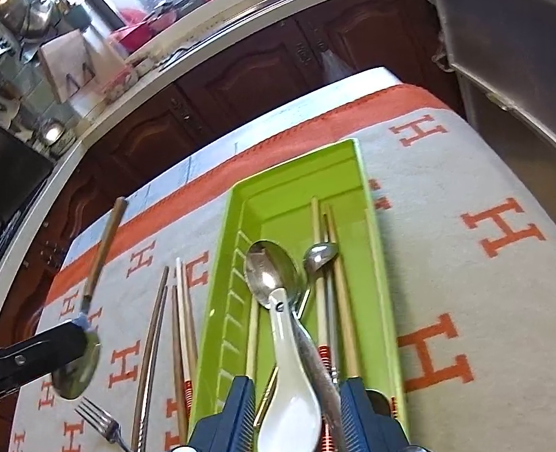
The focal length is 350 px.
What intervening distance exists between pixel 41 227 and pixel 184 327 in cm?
66.7

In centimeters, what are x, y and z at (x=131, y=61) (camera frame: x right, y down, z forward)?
(-62.3, -74.2, 131.3)

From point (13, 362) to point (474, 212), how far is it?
0.953 ft

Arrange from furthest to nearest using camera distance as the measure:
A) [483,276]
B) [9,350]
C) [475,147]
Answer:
[475,147] > [483,276] > [9,350]

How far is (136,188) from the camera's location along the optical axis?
1.120 metres

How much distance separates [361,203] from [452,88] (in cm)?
92.1

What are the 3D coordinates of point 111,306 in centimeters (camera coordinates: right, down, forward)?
(-20.5, 9.0, 38.7)

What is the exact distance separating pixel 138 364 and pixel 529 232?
0.341 m

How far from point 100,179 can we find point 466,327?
1092 millimetres

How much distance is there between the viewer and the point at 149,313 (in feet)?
1.099

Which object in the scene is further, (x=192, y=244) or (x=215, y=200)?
(x=215, y=200)

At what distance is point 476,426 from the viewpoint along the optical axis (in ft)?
0.441

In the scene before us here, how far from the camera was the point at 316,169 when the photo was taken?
0.297 metres

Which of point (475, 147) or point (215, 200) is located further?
point (215, 200)

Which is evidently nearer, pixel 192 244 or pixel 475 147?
pixel 475 147

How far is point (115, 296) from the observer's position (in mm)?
396

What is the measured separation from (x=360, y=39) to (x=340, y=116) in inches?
24.58

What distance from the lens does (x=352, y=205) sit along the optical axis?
0.289 metres

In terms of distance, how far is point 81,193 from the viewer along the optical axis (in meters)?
0.912

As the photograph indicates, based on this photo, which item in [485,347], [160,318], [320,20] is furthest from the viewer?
[320,20]

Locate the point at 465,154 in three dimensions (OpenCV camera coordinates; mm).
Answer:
(158, -69, 270)

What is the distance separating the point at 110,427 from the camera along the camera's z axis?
9.88 inches

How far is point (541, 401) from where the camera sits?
124 mm
